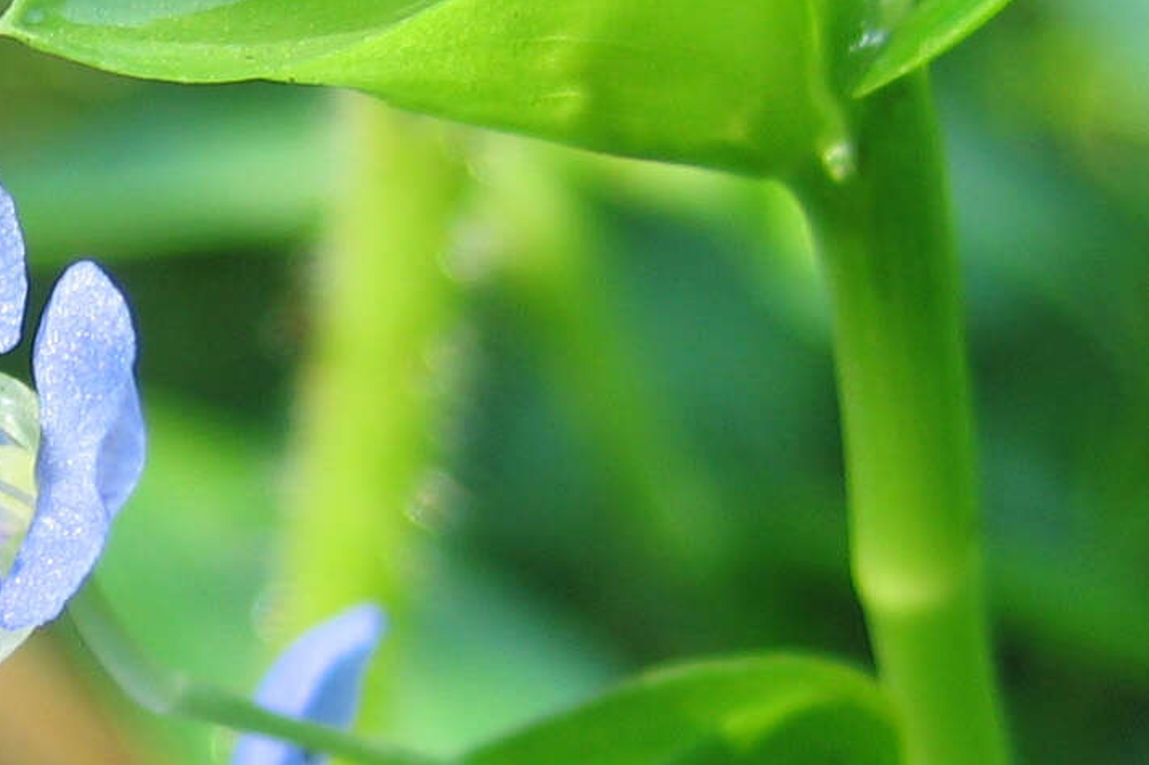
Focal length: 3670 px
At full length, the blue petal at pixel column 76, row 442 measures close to 0.010 meters.
